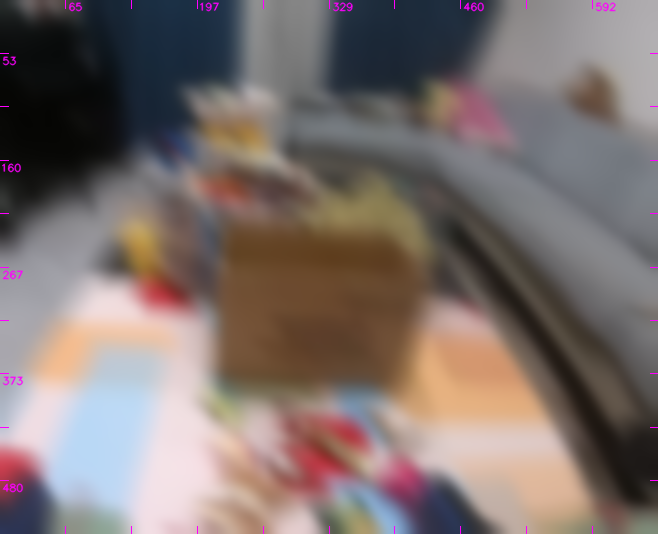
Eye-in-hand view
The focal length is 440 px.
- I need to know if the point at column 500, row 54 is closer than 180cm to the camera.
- No
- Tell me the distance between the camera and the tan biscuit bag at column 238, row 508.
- Roughly 32.1cm
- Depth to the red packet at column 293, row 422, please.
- Roughly 44.1cm
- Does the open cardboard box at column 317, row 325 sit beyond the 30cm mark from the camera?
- Yes
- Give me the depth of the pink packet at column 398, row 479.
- Roughly 38.5cm
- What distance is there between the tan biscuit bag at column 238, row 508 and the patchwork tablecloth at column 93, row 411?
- Roughly 21.9cm
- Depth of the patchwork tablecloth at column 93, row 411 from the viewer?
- Roughly 42.2cm
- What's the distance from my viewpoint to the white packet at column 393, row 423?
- Roughly 45.6cm
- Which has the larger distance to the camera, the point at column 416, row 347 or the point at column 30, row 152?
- The point at column 30, row 152
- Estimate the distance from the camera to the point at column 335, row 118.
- Roughly 231.0cm
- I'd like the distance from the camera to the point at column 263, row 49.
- Roughly 256.3cm
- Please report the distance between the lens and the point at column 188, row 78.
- Roughly 253.9cm
